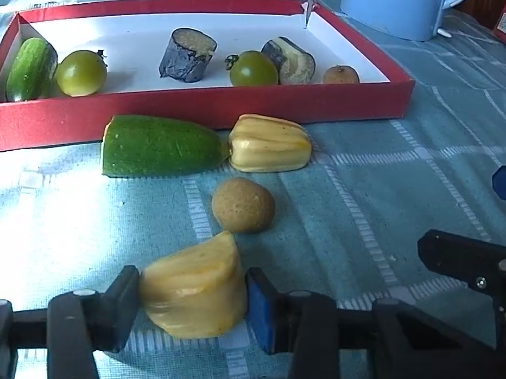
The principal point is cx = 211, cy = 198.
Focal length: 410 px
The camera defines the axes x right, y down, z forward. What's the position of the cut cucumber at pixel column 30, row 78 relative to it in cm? (-10.8, -6.5, 24.7)
